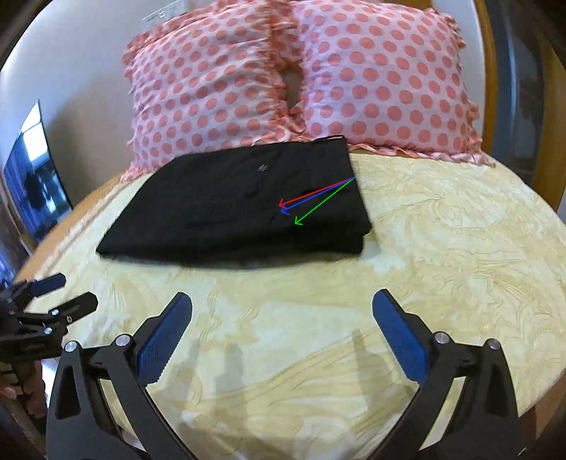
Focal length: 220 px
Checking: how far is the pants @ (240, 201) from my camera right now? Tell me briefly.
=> It's about 22.3cm away.
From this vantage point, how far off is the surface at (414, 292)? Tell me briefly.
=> It's roughly 13.7cm from the lens.
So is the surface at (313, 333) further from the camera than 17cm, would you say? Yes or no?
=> no
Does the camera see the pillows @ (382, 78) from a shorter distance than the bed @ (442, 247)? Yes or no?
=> no
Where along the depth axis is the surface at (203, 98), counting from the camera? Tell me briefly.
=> Roughly 39.0cm.
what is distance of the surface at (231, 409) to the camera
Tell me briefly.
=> About 9.3cm.
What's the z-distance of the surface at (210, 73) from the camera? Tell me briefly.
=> Roughly 36.7cm.
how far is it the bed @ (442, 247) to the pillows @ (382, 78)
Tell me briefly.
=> About 32.1cm, straight-line.
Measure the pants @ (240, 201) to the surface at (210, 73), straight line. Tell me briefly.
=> ~36.2cm
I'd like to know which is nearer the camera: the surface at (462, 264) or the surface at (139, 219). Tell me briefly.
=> Should be the surface at (462, 264).
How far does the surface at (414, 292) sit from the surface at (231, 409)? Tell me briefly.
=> Best guess: 14.8cm.
